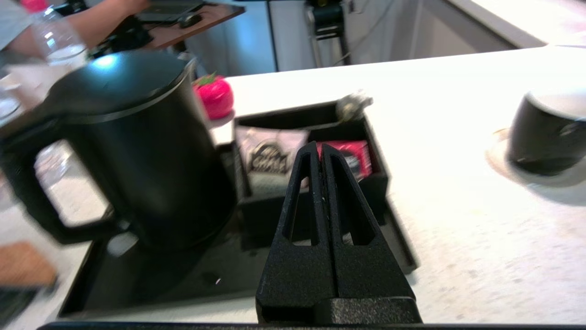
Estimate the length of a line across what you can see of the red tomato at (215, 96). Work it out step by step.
Real size ≈ 7.8 cm
Opposite edges: (204, 76), (227, 115)
Apparent size = √((227 - 204)² + (115 - 76)²) = 45 px
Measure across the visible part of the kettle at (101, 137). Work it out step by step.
Real size ≈ 19.2 cm
Opposite edges: (76, 70), (142, 244)
Apparent size = √((142 - 76)² + (244 - 70)²) = 186 px
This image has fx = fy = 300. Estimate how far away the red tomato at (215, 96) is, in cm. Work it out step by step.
Depth = focal length · real size / apparent size = 300 · 7.8 / 45 = 52.0 cm
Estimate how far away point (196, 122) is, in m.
0.29
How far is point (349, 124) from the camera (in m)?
0.37
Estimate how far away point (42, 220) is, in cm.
25.3
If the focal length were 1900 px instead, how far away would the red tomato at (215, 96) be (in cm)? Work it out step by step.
Depth = focal length · real size / apparent size = 1900 · 7.8 / 45 = 329.3 cm
